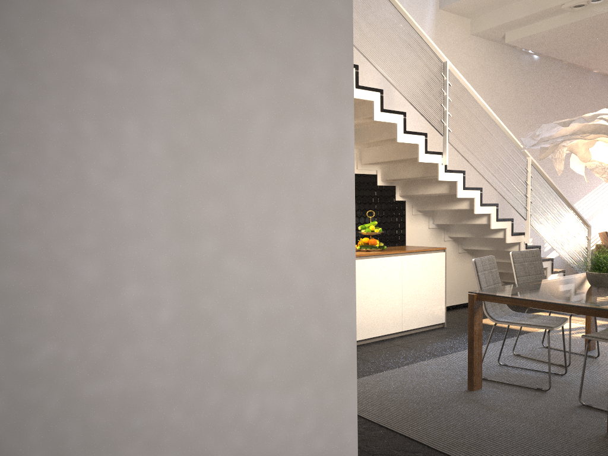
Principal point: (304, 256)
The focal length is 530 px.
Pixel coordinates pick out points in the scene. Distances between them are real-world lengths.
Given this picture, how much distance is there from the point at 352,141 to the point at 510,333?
5.57m

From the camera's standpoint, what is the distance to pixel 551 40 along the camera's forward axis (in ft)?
21.8

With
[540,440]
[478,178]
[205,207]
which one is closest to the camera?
[205,207]

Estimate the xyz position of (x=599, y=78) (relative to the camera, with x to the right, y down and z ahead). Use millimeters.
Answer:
(4977, -2997, 8840)

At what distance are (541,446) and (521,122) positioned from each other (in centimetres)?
587

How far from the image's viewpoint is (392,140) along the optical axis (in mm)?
5110

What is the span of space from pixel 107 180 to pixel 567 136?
12.9 feet

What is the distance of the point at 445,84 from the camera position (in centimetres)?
513

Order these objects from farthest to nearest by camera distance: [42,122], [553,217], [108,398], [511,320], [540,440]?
[553,217]
[511,320]
[540,440]
[108,398]
[42,122]

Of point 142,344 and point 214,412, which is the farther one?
point 214,412

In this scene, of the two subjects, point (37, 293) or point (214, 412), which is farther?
point (214, 412)

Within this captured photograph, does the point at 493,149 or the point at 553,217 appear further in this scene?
the point at 553,217

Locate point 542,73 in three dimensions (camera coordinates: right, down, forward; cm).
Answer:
(354, -272, 781)

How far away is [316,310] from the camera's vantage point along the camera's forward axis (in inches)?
15.1

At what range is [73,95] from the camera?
28cm

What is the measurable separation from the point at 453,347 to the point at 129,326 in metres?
4.99

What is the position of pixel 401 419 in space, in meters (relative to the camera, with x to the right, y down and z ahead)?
(0.60, 1.00, 3.25)

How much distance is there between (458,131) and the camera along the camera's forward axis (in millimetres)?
5273

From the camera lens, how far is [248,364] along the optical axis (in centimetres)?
35

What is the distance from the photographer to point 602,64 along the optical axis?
7.82m

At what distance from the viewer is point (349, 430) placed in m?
0.41

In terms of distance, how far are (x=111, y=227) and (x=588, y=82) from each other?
394 inches

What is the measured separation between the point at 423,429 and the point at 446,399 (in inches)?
22.2
